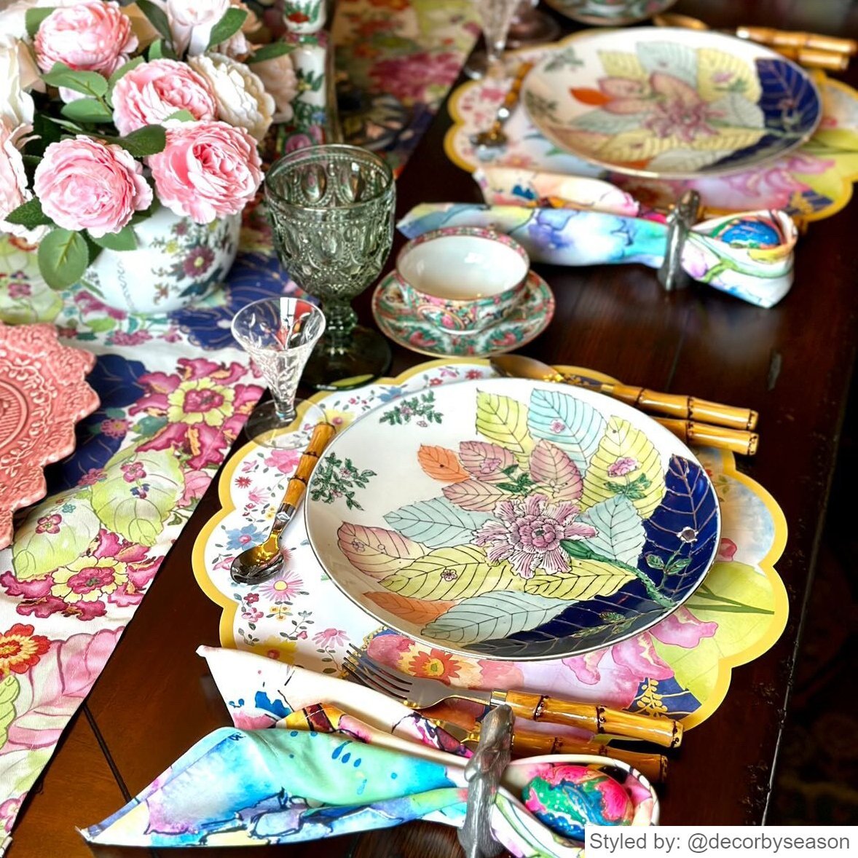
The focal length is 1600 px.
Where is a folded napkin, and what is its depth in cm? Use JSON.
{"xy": [342, 776], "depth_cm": 93.5}
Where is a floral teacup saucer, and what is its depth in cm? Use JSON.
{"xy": [465, 340], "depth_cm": 122.1}
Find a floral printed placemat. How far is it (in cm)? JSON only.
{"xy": [601, 676], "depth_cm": 100.5}
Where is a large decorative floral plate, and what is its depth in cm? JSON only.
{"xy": [511, 519], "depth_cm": 109.5}
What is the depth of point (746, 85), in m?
1.540
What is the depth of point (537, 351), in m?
1.245
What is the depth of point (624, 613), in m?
1.015
